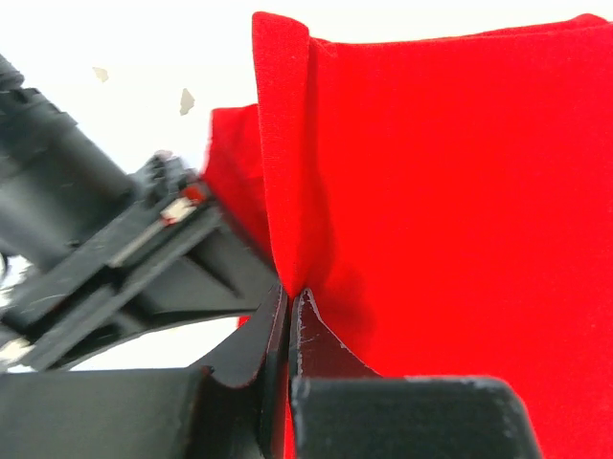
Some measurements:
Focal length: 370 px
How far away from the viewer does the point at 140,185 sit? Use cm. 15.6 centimeters
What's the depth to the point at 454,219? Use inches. 6.3 inches
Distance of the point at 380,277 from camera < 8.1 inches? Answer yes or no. yes
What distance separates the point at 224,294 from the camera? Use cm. 18.2 centimeters
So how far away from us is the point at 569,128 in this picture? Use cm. 15.4 centimeters
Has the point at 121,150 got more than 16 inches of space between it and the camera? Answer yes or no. no
